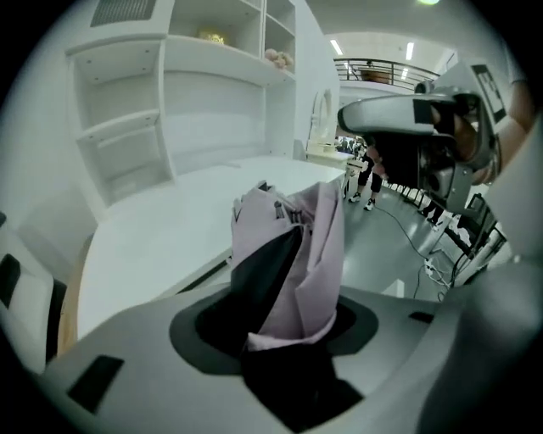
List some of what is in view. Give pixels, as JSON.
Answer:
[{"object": "umbrella", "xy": [293, 233]}]

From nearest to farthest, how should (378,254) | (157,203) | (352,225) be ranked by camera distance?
1. (157,203)
2. (378,254)
3. (352,225)

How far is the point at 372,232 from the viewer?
1.377m

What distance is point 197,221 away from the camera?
9.01 inches

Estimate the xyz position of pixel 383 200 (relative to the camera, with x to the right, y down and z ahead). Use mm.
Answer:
(2315, -358, 2152)

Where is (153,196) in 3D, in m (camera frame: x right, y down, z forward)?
(-0.379, -0.069, 0.323)

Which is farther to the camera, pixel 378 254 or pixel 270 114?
pixel 378 254

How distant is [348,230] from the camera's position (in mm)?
1410

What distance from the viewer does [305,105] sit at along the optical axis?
102.4 centimetres

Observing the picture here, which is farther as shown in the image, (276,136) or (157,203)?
(276,136)

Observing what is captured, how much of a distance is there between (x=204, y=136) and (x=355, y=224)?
70.92 inches

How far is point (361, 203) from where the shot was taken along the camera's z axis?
6.515 feet

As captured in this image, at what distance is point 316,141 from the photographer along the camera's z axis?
1364 mm

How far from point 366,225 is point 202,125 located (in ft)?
6.478

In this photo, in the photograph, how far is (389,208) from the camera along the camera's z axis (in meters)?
1.908

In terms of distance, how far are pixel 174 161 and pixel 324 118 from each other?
1766 millimetres

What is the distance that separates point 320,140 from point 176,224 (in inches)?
69.95

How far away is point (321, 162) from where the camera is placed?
49.30 inches
